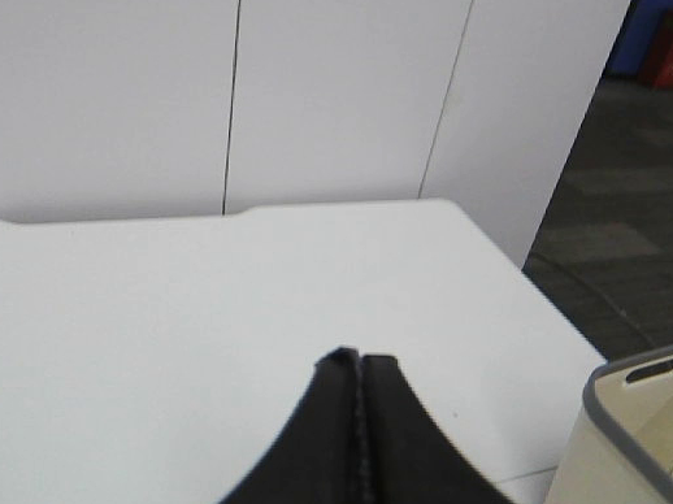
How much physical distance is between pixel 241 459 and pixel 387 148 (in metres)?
0.664

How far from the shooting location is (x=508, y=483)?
2.330ft

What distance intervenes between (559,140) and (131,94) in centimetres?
87.4

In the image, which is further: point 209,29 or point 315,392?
point 209,29

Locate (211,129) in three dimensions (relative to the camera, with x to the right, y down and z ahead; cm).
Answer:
(-19.8, -19.5, 101.7)

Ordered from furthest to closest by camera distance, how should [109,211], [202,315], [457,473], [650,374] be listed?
[109,211], [202,315], [650,374], [457,473]

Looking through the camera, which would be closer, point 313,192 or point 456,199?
point 313,192

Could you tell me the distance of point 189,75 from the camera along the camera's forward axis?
37.58 inches

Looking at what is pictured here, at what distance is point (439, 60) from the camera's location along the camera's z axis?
1.106 m

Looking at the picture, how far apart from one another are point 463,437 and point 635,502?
263mm

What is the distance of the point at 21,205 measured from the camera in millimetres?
989

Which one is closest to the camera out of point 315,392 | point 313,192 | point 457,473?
point 457,473

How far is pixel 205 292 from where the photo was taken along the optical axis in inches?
35.93

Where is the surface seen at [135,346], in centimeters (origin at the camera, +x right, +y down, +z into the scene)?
(-24.8, 11.6, 80.7)

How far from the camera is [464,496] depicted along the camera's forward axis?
74 millimetres

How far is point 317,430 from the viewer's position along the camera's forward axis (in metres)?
0.090

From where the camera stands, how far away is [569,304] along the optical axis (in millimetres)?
2288

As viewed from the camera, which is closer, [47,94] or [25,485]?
[25,485]

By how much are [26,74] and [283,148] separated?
0.395m

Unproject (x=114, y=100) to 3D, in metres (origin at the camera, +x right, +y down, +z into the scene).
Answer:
(-0.321, -0.220, 0.940)

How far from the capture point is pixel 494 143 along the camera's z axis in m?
1.278

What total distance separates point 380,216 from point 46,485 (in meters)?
0.702

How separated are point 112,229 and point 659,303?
2.077 metres
